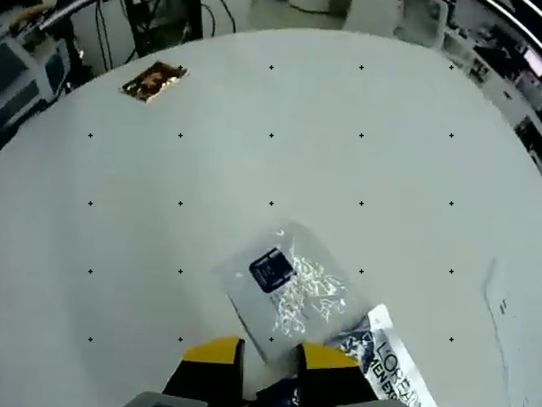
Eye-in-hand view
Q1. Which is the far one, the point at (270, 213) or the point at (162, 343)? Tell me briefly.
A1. Probably the point at (270, 213).

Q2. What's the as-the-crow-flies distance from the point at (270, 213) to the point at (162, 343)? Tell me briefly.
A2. About 108 mm apart.

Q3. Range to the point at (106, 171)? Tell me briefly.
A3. 159 mm or so.

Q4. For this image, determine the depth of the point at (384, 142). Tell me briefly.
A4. Roughly 207 mm from the viewpoint.

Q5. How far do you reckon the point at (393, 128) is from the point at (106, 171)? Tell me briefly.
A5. roughly 276 mm

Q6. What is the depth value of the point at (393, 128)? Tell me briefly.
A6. 220 mm, roughly.

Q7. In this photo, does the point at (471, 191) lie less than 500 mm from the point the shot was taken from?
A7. Yep

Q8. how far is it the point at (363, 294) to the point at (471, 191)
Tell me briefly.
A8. Approximately 201 mm.

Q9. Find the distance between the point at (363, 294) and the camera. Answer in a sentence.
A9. Its depth is about 137 mm.

